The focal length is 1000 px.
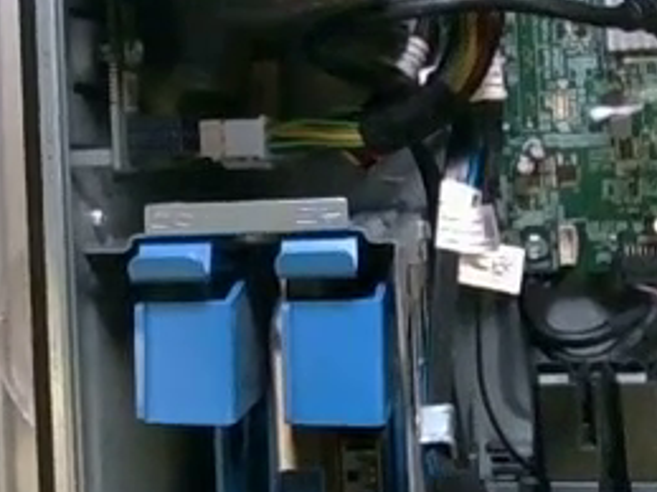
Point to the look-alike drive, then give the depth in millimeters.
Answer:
(188, 356), 219 millimeters

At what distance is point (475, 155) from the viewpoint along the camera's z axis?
29.1cm

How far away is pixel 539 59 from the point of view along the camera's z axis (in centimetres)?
33.6

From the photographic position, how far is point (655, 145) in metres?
0.333

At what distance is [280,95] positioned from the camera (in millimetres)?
348

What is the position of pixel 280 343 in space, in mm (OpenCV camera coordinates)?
(-11, 21, 225)

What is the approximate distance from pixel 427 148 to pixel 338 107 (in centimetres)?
3.7

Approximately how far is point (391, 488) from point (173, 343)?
0.056 meters

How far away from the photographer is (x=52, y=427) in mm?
210

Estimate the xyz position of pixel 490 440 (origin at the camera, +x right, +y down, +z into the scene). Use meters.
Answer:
(0.057, 0.067, 0.361)

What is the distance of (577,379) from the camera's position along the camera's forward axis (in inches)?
10.97

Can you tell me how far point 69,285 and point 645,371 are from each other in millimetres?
162

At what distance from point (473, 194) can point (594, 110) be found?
73 millimetres

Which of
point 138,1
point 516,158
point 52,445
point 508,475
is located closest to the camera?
point 52,445

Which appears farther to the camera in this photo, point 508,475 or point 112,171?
point 508,475

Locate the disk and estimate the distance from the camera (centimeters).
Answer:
(333, 356), 21.5 centimeters

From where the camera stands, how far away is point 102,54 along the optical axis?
226 mm

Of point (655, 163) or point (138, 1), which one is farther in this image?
point (655, 163)

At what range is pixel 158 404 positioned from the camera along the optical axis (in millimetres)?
220
